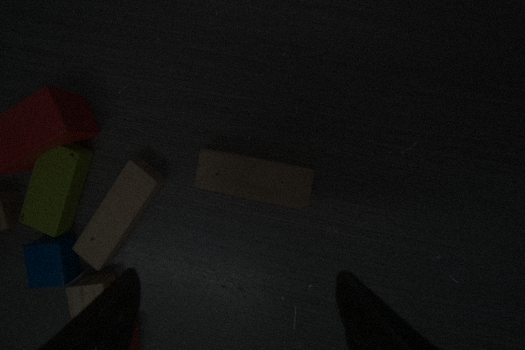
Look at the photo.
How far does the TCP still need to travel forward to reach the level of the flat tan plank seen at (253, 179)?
Moving straight along its axis, the tool tip reaches the level of the flat tan plank seen at (253, 179) after 2.2 in.
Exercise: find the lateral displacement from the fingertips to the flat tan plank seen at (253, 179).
The left-right offset of the flat tan plank seen at (253, 179) with respect to the end effector is 0.4 in right.
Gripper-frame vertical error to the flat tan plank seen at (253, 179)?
In the gripper frame, the vertical correction needed to align with the flat tan plank seen at (253, 179) is 0.4 in up.
